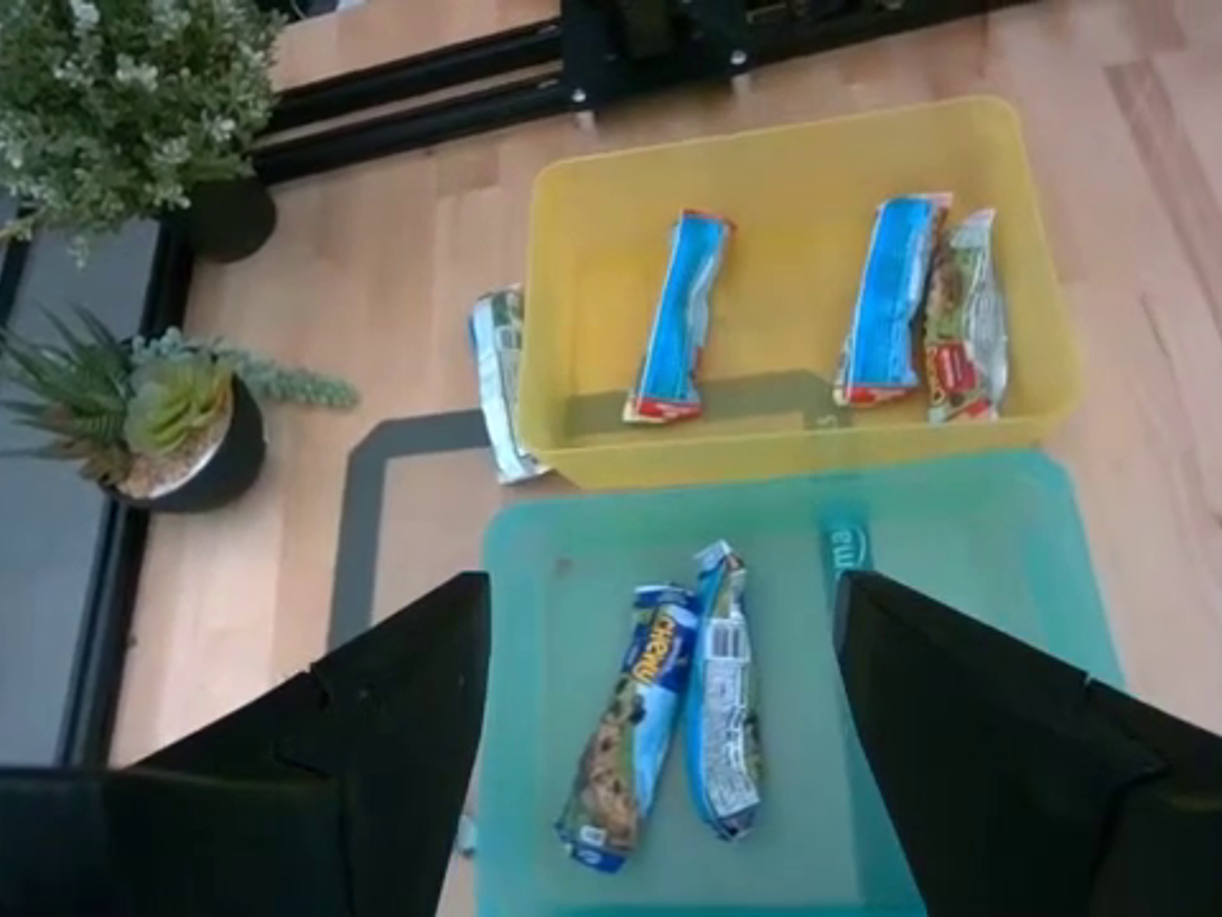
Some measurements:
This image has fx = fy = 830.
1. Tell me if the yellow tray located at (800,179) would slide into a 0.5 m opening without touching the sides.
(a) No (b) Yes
b
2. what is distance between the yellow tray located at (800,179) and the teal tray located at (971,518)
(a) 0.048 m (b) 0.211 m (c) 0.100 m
b
